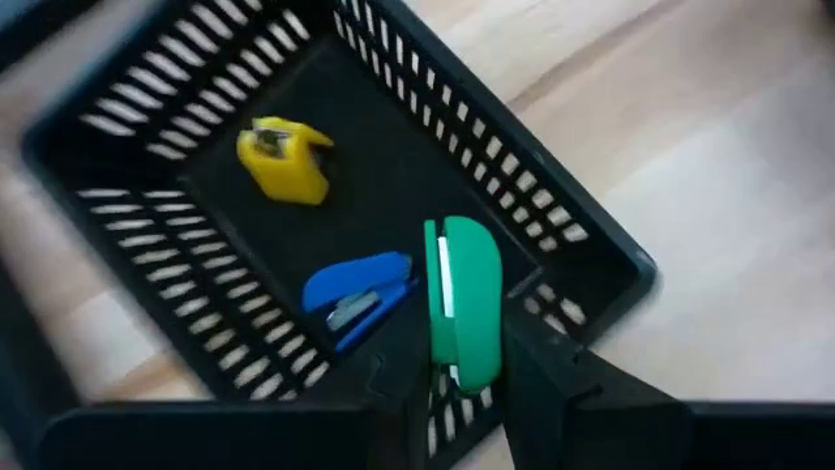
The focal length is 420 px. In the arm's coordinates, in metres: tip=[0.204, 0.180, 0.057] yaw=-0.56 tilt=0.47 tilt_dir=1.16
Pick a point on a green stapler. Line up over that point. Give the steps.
Green stapler: pixel (465, 307)
Going straight down, the gripper lands at: (460, 312)
Gap right in the picture ≈ 0.001 m
Gap up in the picture ≈ 0.002 m
Picture right, in the arm's axes = (cos(yaw), sin(yaw)) = (cos(-0.56), sin(-0.56)) = (0.847, -0.531)
Picture up, in the arm's axes = (-sin(yaw), cos(yaw)) = (0.531, 0.847)
Move = gap right · picture right + gap up · picture up = 0.001 · (0.847, -0.531) + 0.002 · (0.531, 0.847) = (0.002, 0.001) m
New position = tip + move = (0.204, 0.180) + (0.002, 0.001) = (0.206, 0.181) m
Distance to move = √(0.002² + 0.001²) = 0.002 m
Already lined up (within 0.02 m)? 0.002 < 0.02, so yes
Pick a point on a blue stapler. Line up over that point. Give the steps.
Blue stapler: pixel (355, 294)
Going straight down, the gripper lands at: (460, 312)
Gap right in the picture ≈ -0.038 m
Gap up in the picture ≈ 0.004 m
Picture right, in the arm's axes = (cos(yaw), sin(yaw)) = (cos(-0.56), sin(-0.56)) = (0.847, -0.531)
Picture up, in the arm's axes = (-sin(yaw), cos(yaw)) = (0.531, 0.847)
Move = gap right · picture right + gap up · picture up = -0.038 · (0.847, -0.531) + 0.004 · (0.531, 0.847) = (-0.030, 0.024) m
New position = tip + move = (0.204, 0.180) + (-0.030, 0.024) = (0.174, 0.204) m
Distance to move = √((-0.030)² + 0.024²) = 0.038 m
Already lined up (within 0.02 m)? 0.038 ≥ 0.02, so no
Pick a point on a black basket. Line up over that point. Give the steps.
Black basket: pixel (155, 144)
Going straight down, the gripper lands at: (460, 312)
Gap right in the picture ≈ -0.112 m
Gap up in the picture ≈ 0.061 m
Picture right, in the arm's axes = (cos(yaw), sin(yaw)) = (cos(-0.56), sin(-0.56)) = (0.847, -0.531)
Picture up, in the arm's axes = (-sin(yaw), cos(yaw)) = (0.531, 0.847)
Move = gap right · picture right + gap up · picture up = -0.112 · (0.847, -0.531) + 0.061 · (0.531, 0.847) = (-0.062, 0.111) m
New position = tip + move = (0.204, 0.180) + (-0.062, 0.111) = (0.142, 0.291) m
Distance to move = √((-0.062)² + 0.111²) = 0.127 m
Already lined up (within 0.02 m)? 0.127 ≥ 0.02, so no
